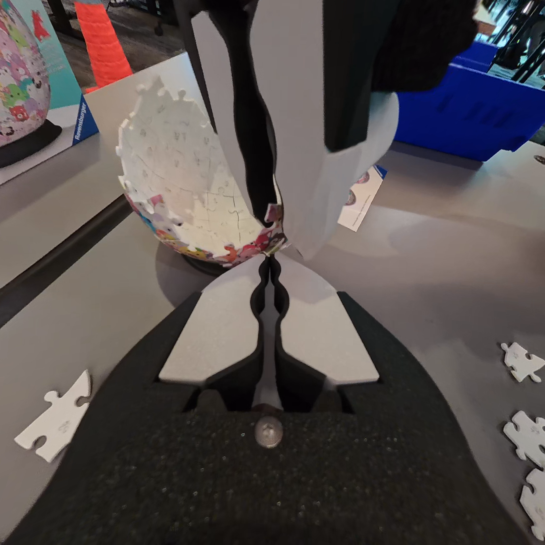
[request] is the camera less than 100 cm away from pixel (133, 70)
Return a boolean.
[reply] False
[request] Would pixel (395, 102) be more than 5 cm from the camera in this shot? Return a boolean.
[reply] True
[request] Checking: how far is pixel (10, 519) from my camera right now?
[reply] 10.8 cm.
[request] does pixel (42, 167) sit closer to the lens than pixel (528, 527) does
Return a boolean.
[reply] False
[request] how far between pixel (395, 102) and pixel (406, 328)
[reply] 17.4 cm.
